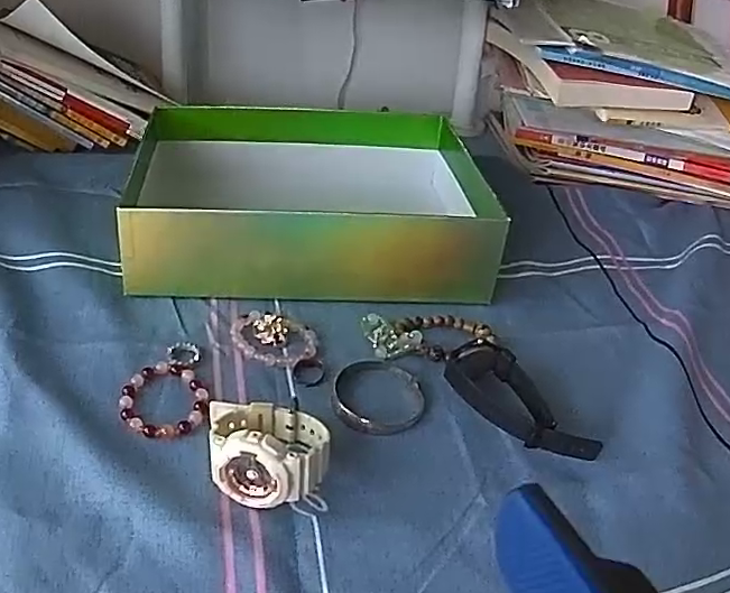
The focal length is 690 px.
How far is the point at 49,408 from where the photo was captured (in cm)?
37.1

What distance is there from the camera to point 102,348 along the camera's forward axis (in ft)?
1.41

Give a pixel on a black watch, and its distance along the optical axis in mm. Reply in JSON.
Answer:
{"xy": [509, 392], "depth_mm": 445}

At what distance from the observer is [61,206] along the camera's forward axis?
570 mm

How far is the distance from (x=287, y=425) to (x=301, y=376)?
0.06 meters

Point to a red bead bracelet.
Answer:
(164, 398)

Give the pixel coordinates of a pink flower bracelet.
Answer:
[276,336]

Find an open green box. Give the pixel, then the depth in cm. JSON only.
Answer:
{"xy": [310, 247], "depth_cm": 47.2}

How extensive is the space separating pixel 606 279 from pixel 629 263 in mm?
45

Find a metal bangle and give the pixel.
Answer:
(380, 398)

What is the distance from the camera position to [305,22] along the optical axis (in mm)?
790

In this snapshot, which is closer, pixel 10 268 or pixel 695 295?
pixel 10 268

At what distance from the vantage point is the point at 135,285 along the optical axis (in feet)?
1.55

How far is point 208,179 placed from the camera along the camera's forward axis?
601 millimetres

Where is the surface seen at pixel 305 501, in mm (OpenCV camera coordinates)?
(-29, 108, 353)

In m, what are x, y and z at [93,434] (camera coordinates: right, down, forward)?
(-0.151, 0.079, 0.363)

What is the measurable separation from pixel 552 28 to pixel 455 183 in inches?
8.00

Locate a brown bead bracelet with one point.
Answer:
(419, 324)

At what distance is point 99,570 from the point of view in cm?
29.6

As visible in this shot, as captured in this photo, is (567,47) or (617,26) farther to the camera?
(617,26)

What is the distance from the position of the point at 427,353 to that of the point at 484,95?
18.01 inches

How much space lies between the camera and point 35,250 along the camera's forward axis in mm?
507

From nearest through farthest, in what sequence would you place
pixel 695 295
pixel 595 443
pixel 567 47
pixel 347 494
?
pixel 347 494 → pixel 595 443 → pixel 695 295 → pixel 567 47
